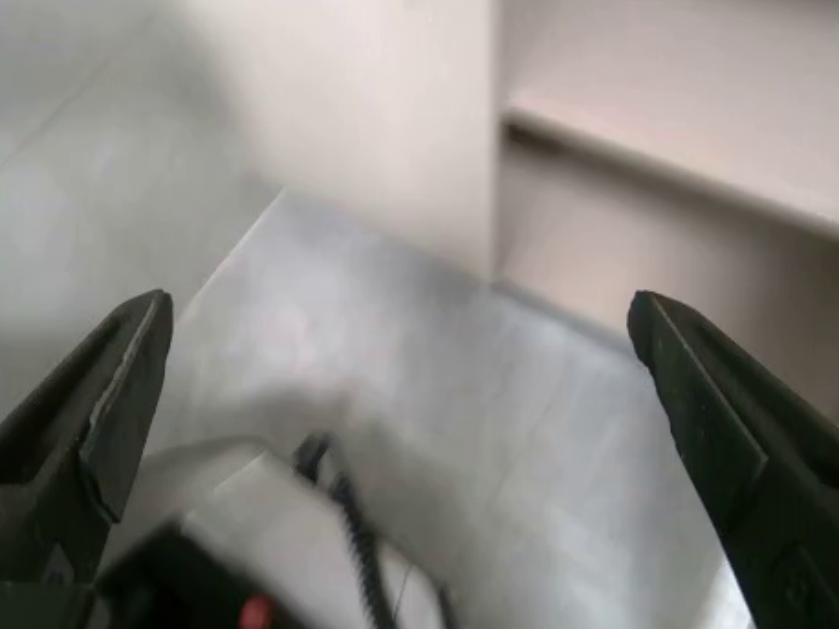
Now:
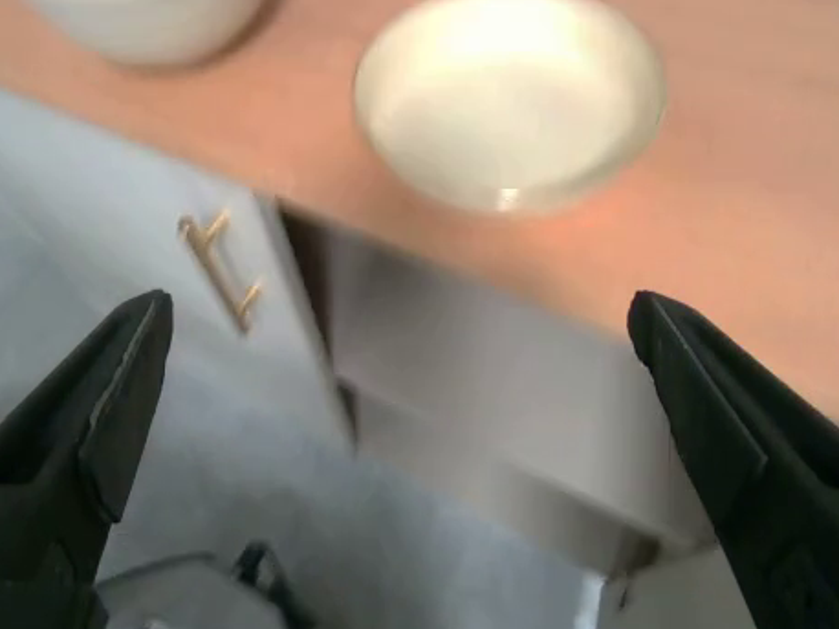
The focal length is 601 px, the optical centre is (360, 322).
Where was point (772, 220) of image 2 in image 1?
out of view
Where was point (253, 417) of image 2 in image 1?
[368, 247]
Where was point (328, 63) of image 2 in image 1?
out of view
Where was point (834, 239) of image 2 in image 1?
out of view
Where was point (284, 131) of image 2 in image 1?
out of view
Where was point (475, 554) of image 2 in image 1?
[634, 403]
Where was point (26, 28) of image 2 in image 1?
out of view
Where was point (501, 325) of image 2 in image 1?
[735, 36]
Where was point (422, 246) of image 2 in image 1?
out of view
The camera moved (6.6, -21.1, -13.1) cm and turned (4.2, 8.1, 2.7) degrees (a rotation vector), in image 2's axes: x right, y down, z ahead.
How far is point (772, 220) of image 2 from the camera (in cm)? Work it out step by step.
Same point in image 1: out of view, so can't triangulate
Depth ≈ 29.0 cm
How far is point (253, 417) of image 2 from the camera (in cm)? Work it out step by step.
Same point in image 1: (368, 247)
Lens distortion: small
Without the rotation = (368, 247) rotated by (-4.2, -8.1, -2.7) degrees = (280, 293)
Parallax in y = 293 − 417 = -124 px
Pixels from centre = 293 − 322 = -29 px
Depth = (focal length × move down − pixels from centre × move ahead) ÷ parallax = (601 × (-21.1) − (-29) × (-13.1)) ÷ (-124) = (-12681.1 − 379.9) ÷ (-124) = -13061 ÷ (-124) = 105.3 cm
